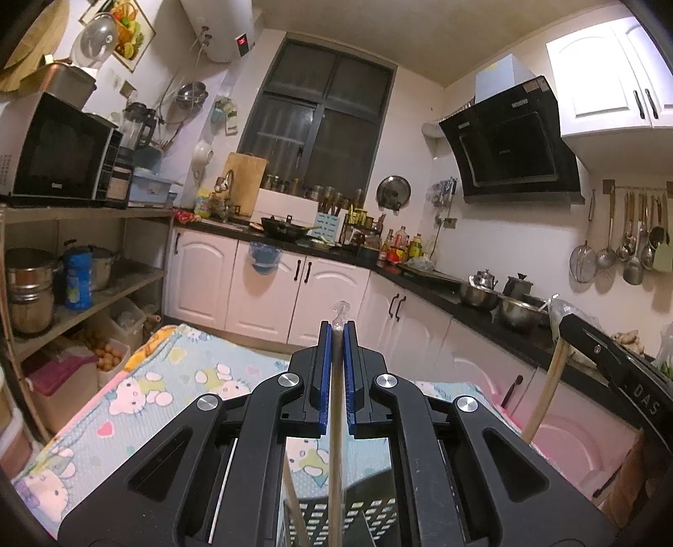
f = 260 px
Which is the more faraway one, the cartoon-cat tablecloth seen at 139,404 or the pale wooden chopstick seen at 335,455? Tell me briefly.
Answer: The cartoon-cat tablecloth is further.
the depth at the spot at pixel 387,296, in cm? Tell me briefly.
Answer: The spot at pixel 387,296 sits about 132 cm away.
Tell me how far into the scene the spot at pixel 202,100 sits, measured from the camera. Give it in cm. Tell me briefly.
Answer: Depth: 132 cm.
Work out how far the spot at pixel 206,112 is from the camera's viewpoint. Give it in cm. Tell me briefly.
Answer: Depth: 140 cm.
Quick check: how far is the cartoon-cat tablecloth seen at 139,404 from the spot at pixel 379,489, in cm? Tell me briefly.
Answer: Approximately 34 cm.
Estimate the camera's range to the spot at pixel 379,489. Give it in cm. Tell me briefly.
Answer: Looks like 13 cm.
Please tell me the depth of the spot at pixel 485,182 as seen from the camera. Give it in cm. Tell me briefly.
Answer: Roughly 130 cm from the viewpoint.
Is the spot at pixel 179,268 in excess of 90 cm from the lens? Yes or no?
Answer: Yes
